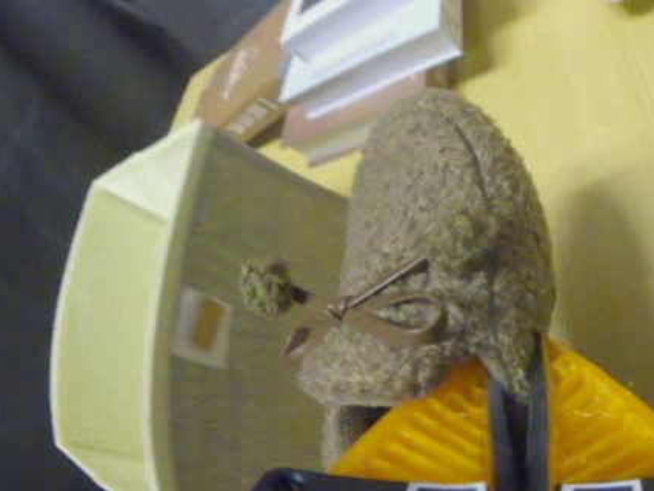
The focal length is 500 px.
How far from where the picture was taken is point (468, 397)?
4.59 inches

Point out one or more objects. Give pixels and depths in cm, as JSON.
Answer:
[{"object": "box", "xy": [174, 336], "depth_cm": 23.4}]

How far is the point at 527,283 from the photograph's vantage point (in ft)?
0.453

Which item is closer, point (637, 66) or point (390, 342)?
point (390, 342)

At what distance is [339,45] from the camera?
0.395 m

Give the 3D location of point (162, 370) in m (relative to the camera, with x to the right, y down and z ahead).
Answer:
(-0.082, 0.068, 0.225)

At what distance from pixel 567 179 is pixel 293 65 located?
0.275 meters

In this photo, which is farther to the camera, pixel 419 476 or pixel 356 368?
pixel 356 368

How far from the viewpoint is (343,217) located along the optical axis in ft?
1.198

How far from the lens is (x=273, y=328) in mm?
285

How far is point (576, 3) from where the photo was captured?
33.0 cm

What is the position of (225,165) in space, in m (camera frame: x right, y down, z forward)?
(-0.060, -0.049, 0.288)

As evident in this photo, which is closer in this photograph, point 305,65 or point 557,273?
point 557,273

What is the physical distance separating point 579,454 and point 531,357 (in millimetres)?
43

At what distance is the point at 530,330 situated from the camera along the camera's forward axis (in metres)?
0.131

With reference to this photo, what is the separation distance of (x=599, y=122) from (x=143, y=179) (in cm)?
34.8

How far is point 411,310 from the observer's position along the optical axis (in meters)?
0.133

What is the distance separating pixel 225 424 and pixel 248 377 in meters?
0.033
